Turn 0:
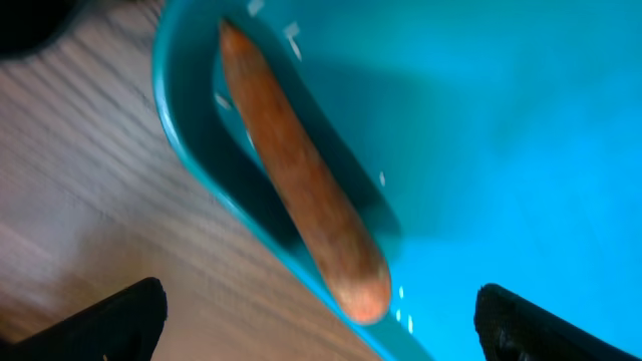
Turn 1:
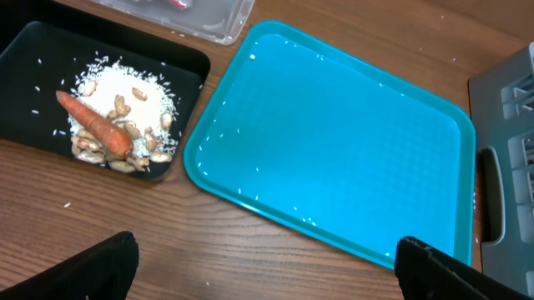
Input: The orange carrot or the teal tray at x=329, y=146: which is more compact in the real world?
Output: the orange carrot
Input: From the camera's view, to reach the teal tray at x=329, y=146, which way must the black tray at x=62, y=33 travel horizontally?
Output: right
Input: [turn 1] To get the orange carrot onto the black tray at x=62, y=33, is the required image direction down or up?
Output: up
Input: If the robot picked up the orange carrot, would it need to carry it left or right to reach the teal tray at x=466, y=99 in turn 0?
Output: right
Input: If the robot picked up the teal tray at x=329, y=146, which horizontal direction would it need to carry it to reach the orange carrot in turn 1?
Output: left
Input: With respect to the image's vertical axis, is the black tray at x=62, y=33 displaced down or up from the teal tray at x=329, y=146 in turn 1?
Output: up
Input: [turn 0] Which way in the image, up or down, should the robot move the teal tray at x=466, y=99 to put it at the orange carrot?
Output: down
